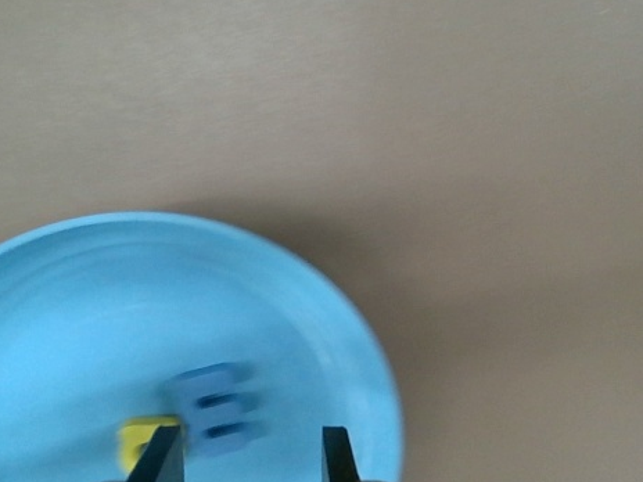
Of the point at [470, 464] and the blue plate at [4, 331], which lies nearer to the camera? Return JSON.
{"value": "blue plate at [4, 331]"}
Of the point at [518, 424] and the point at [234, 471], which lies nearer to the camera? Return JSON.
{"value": "point at [234, 471]"}
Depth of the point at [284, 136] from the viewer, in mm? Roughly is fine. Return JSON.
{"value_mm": 212}
